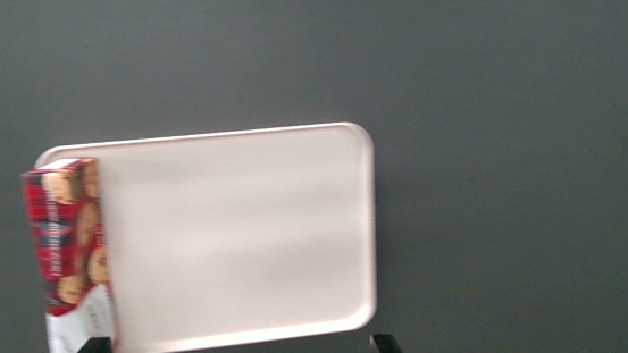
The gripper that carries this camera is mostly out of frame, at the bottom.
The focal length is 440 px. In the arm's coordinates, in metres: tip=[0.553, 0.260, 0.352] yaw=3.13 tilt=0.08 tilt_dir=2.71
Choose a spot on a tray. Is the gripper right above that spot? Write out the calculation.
Tray: at (245, 236)
Where the gripper would land: (235, 184)
Offset right in the picture ≈ 0.010 m
Offset up in the picture ≈ -0.060 m
Picture right, in the arm's axes = (cos(yaw), sin(yaw)) = (cos(3.13), sin(3.13)) = (-1.000, 0.012)
Picture up, in the arm's axes = (-sin(yaw), cos(yaw)) = (-0.012, -1.000)
Move = offset right · picture right + offset up · picture up = 0.010 · (-1.000, 0.012) + (-0.060) · (-0.012, -1.000) = (-0.009, 0.060) m
New position = tip + move = (0.553, 0.260) + (-0.009, 0.060) = (0.544, 0.320) m
Distance to move = √((-0.009)² + 0.060²) = 0.061 m
Lined up (within 0.02 m)? 0.061 ≥ 0.02, so no
